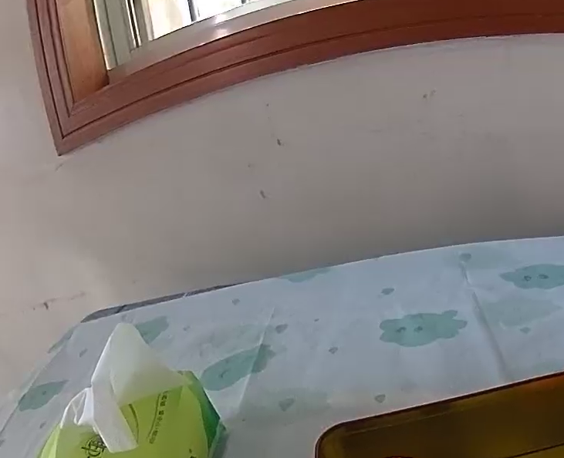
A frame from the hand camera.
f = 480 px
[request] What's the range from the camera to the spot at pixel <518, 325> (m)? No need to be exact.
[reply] 0.30 meters.
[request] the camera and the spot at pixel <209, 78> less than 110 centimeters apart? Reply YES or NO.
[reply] YES.
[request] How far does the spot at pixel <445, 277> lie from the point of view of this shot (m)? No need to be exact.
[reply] 0.40 meters.
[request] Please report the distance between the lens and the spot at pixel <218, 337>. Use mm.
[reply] 417 millimeters.
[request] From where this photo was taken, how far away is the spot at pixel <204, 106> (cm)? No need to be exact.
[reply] 63 centimeters.
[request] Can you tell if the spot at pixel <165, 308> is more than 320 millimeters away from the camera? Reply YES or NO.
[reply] YES.
